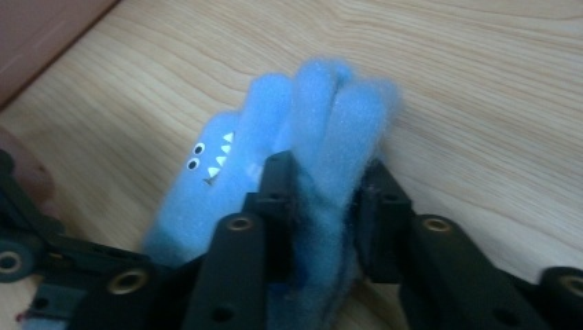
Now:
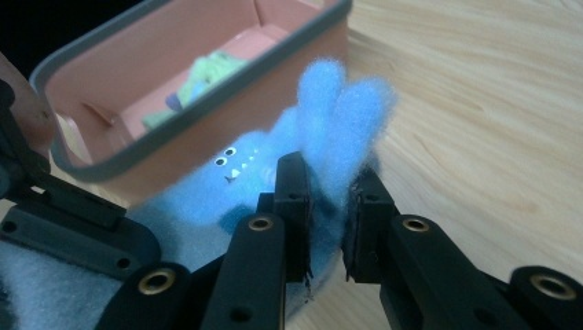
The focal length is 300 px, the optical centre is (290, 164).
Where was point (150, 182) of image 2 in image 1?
out of view
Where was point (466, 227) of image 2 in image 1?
[393, 29]
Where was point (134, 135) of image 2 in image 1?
out of view
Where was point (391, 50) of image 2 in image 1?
out of view
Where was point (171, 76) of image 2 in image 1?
out of view
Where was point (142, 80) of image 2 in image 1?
out of view
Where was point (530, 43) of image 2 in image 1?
out of view
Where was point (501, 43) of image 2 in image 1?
out of view
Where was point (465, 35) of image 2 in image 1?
out of view
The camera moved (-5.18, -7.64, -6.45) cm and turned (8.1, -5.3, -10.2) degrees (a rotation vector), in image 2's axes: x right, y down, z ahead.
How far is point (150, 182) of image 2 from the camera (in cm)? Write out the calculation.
In image 1: out of view, so can't triangulate
Depth by eye ≈ 22.4 cm
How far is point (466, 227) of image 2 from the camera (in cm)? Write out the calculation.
In image 1: (393, 29)
Lens distortion: small
With the camera's turn undone = (393, 29) rotated by (-8.1, 5.3, 10.2) degrees = (438, 95)
Shift in y = 95 − 227 = -132 px
Pixels from centre = 95 − 164 = -69 px
Depth = (focal length × move down − pixels from centre × move ahead) / shift = (300 × (-7.64) − (-69) × (-6.45)) / (-132) = (-2292 − 445.05) / (-132) = -2737.05 / (-132) = 20.7 cm
